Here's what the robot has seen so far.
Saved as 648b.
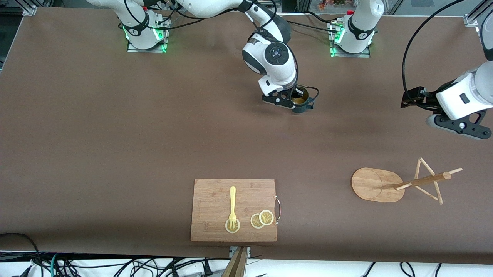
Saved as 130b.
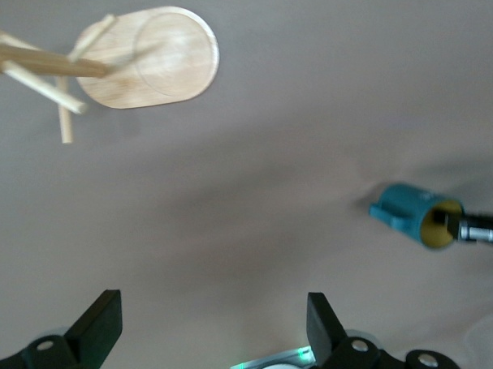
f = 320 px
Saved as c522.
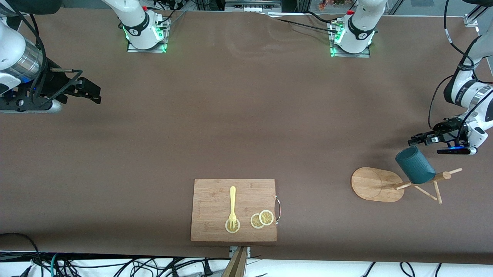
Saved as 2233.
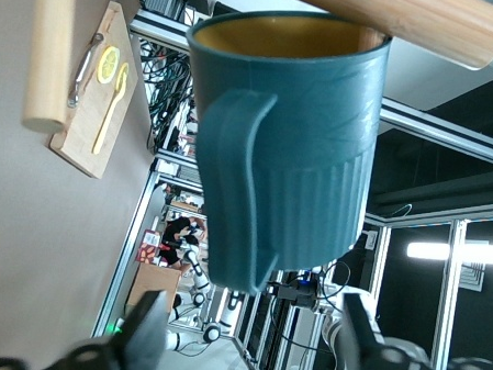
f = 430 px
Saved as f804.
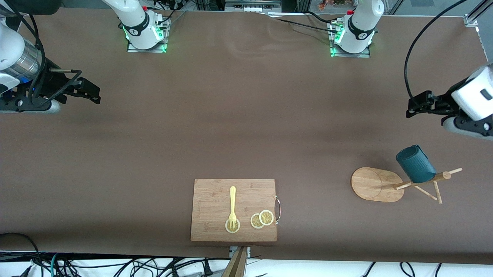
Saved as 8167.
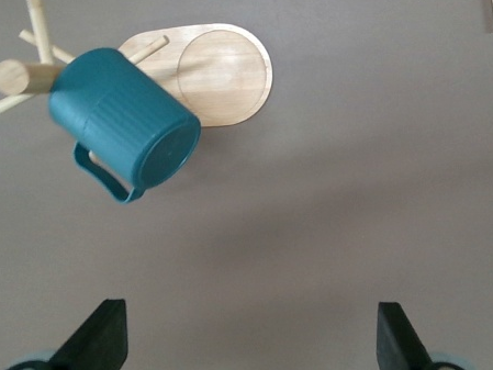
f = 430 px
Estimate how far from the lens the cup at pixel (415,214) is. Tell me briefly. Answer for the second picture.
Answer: Depth: 453 millimetres.
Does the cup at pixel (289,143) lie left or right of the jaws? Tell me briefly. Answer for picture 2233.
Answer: Confirmed: right.
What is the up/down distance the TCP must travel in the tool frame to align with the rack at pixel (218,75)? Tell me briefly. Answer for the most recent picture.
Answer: Move 123 millimetres up.
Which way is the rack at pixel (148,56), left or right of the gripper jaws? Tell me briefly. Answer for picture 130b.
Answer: That's left.
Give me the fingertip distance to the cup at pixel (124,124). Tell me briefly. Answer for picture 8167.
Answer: 204 millimetres in a straight line.
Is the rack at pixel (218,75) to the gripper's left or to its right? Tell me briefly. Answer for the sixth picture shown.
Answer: Pretty sure it's left.
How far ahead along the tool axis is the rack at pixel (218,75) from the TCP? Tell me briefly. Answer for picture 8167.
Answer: I'd say 416 millimetres.
